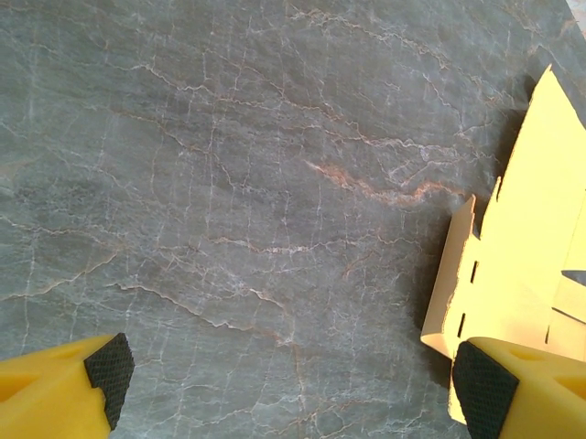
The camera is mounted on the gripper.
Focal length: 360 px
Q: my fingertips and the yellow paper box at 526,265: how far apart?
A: About 331 mm straight-line.
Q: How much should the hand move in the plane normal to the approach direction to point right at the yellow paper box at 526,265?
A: It's 221 mm right and 114 mm down.
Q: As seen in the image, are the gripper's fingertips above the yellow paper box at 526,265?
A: No.
